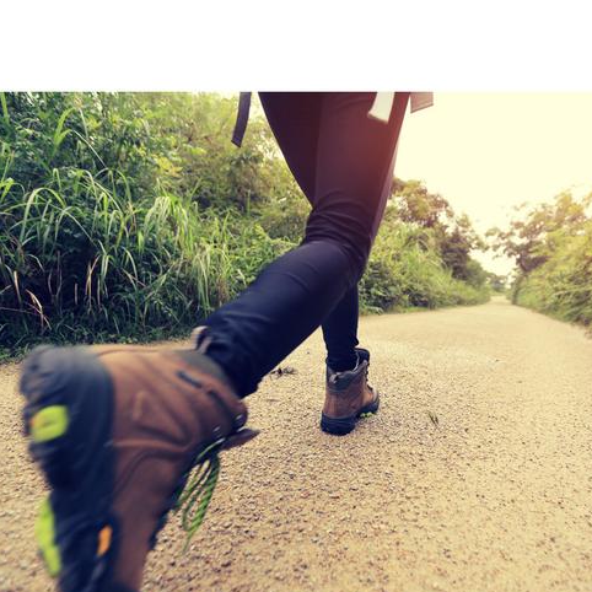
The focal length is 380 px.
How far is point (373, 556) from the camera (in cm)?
54.5
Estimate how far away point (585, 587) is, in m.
0.50
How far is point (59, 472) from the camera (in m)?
0.36
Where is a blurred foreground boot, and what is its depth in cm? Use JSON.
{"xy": [123, 458], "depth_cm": 38.0}
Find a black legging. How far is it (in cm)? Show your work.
Location: (329, 240)
Edges: (251, 392), (361, 92)
Size in the image = sqrt((361 - 251)^2 + (392 - 92)^2) = 320 px
Physical size ≈ 48.9 cm
Depth = focal length * physical size / size in the image = 380 * 48.9 / 320 = 58.1 cm
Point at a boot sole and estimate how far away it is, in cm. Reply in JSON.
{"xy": [74, 474], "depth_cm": 36.2}
